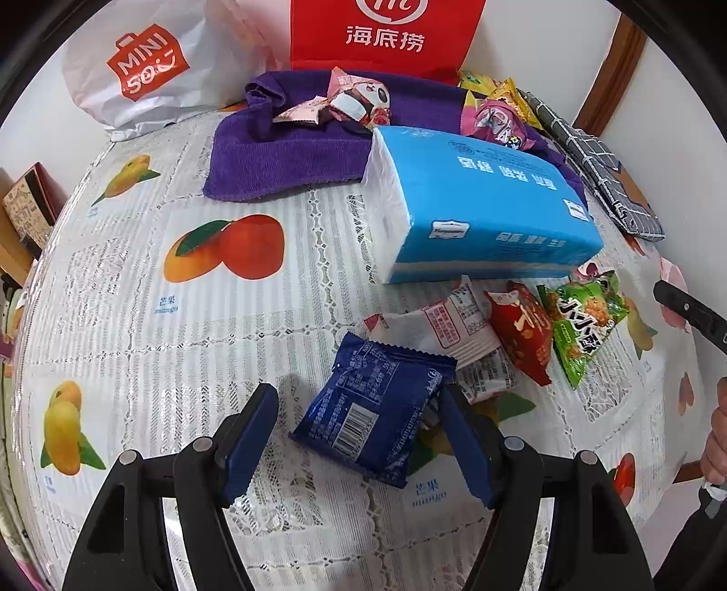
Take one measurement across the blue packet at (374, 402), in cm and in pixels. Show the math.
Physical size ≈ 4.1 cm
Opposite edges: (326, 382), (419, 421)
Apparent size = √((419 - 326)² + (421 - 382)²) = 101 px
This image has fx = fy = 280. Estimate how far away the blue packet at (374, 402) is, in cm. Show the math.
Distance = focal length × physical size / apparent size = 280 × 4.1 / 101 = 11.4 cm
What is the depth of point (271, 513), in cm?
9.7
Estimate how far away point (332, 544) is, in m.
0.094
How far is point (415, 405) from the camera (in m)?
0.106
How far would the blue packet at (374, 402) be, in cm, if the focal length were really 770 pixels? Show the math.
Distance = focal length × physical size / apparent size = 770 × 4.1 / 101 = 31.3 cm
